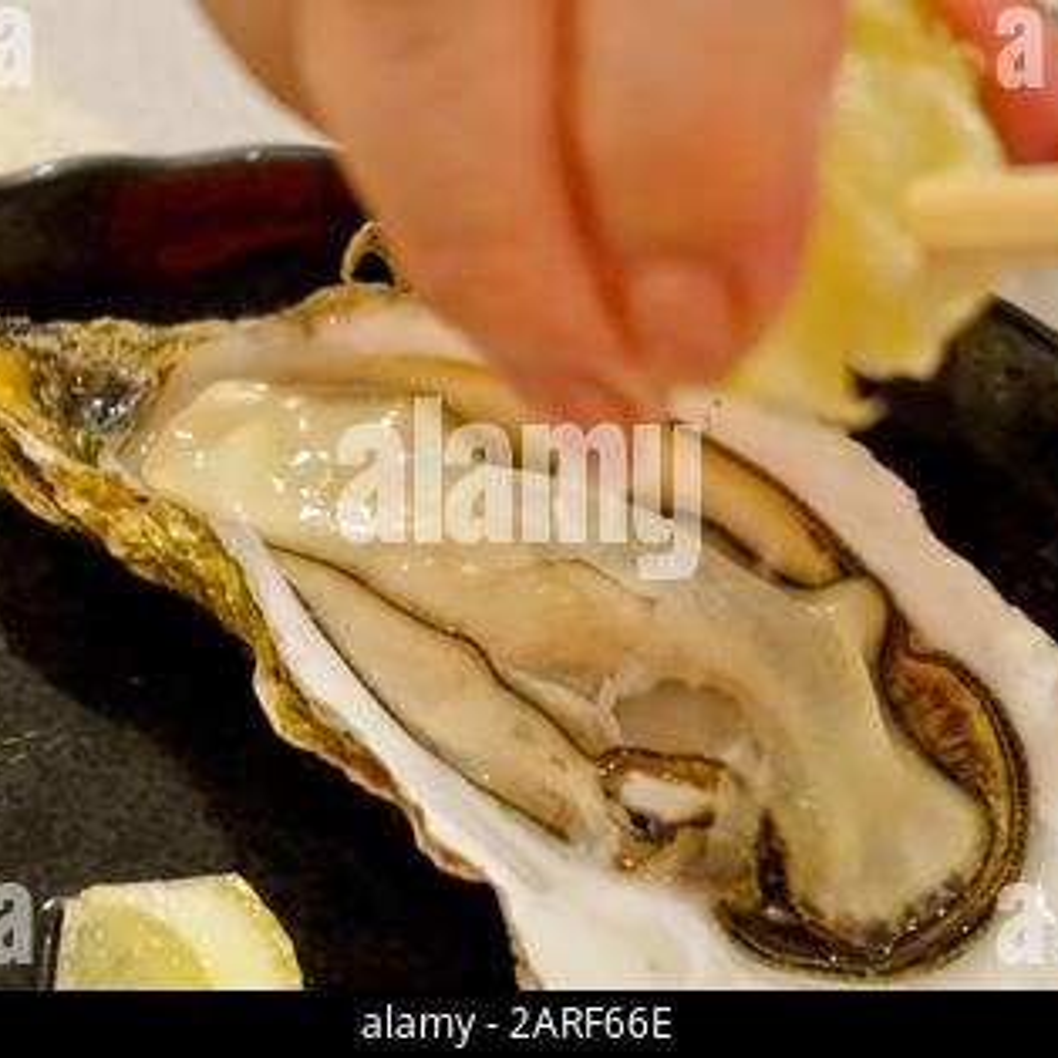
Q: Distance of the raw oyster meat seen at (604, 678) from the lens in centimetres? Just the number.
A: 29.6
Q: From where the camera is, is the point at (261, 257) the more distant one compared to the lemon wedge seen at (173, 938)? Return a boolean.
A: True
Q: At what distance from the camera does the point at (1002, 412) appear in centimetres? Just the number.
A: 31.5
